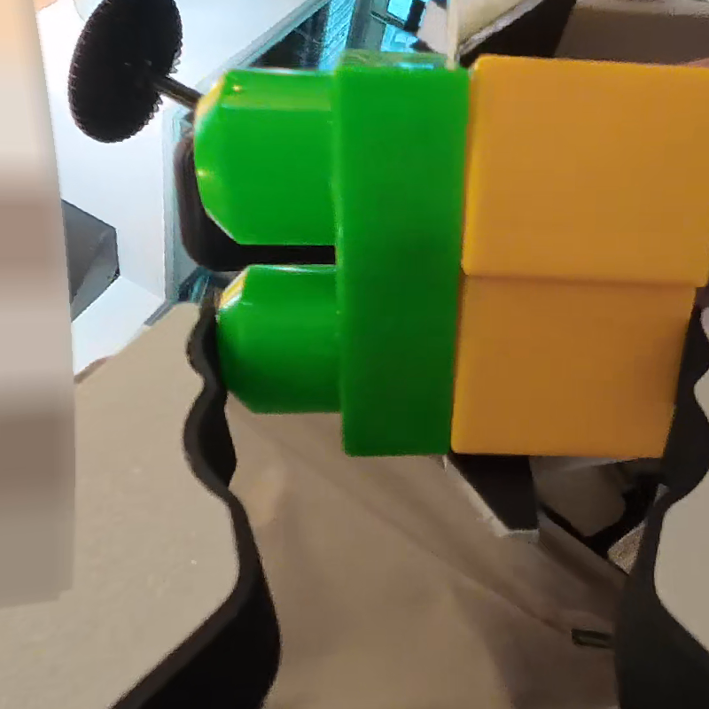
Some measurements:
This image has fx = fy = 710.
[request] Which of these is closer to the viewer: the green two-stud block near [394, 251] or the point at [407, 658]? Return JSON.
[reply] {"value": "green two-stud block near [394, 251]"}
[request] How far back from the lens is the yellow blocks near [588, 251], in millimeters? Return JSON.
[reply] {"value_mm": 109}
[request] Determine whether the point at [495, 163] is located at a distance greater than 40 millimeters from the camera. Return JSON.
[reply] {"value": true}
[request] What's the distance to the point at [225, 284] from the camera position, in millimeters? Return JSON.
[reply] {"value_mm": 4376}
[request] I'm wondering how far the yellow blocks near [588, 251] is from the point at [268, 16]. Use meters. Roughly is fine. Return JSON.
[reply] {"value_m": 4.04}
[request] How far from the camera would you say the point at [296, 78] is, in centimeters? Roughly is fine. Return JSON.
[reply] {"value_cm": 12}
